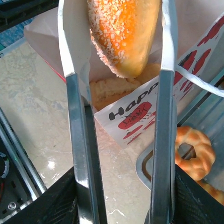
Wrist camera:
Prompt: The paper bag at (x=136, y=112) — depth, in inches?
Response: 7.6 in

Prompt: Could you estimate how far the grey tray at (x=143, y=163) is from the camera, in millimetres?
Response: 370 mm

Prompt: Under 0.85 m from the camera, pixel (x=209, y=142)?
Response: Yes

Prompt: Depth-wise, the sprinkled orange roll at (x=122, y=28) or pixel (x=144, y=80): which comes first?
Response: The sprinkled orange roll at (x=122, y=28)

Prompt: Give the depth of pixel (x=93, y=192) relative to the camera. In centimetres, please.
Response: 7.8 cm

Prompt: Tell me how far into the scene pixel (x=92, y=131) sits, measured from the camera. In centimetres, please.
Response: 8.8 cm

